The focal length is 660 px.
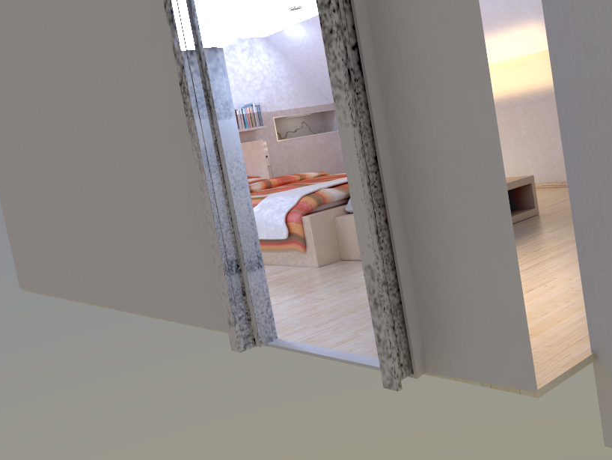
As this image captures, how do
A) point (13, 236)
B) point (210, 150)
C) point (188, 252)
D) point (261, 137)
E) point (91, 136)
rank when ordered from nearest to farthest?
point (210, 150) → point (188, 252) → point (91, 136) → point (13, 236) → point (261, 137)

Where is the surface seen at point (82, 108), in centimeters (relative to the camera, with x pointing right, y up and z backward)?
(-140, 76, -417)

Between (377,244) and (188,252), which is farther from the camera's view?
(188,252)

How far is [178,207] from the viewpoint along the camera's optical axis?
346 cm

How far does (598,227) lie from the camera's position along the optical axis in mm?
2063

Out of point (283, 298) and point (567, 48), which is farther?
point (283, 298)

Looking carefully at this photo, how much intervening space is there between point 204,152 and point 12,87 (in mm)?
3086

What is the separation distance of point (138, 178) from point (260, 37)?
4656 mm

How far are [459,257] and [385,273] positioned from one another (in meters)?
0.27

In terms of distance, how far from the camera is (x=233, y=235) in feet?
9.54

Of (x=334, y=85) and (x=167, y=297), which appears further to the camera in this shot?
(x=167, y=297)

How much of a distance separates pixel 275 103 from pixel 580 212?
6.27 metres

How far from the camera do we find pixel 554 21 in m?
2.02

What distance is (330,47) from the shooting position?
81.2 inches

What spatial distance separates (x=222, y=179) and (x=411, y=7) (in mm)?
1199

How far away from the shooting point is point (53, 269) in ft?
17.5

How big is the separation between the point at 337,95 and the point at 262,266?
1.10 meters

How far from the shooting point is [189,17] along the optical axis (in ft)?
9.13

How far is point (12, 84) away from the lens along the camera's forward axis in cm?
515

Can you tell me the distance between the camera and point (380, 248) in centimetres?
221

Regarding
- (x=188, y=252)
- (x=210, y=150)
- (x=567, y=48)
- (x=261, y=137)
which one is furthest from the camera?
(x=261, y=137)

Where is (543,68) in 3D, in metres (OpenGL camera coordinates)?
(2.27, 1.54, -6.26)

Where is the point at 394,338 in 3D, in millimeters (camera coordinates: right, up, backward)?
(298, -363, -2236)
